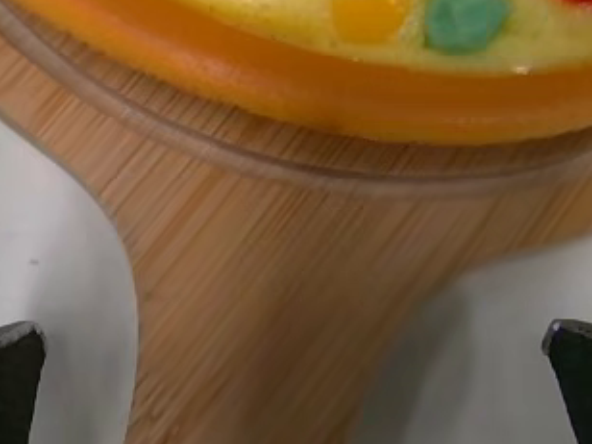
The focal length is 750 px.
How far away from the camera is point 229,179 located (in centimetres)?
10.7

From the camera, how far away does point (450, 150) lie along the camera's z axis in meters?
0.110

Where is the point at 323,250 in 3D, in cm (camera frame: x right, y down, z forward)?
(0.4, 0.4, 10.6)

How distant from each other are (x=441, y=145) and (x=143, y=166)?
0.042 m

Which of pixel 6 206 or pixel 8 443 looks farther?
pixel 6 206

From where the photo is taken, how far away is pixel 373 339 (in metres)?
0.105

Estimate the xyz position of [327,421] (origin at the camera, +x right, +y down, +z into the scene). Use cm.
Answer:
(0.4, 2.7, 10.1)

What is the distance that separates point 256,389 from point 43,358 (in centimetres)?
2.9

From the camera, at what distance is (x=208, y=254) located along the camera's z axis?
0.341 feet

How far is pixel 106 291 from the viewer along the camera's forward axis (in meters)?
0.107

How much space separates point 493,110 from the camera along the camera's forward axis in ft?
0.337

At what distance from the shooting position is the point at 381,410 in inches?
4.08

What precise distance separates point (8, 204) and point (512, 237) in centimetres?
7.4

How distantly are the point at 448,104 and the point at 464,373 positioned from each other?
3.8 centimetres

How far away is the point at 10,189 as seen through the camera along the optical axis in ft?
0.367

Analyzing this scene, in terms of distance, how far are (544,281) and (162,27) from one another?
0.065m

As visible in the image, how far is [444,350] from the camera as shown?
108 mm

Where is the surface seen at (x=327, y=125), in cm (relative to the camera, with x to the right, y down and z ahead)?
(0.4, -1.3, 10.3)
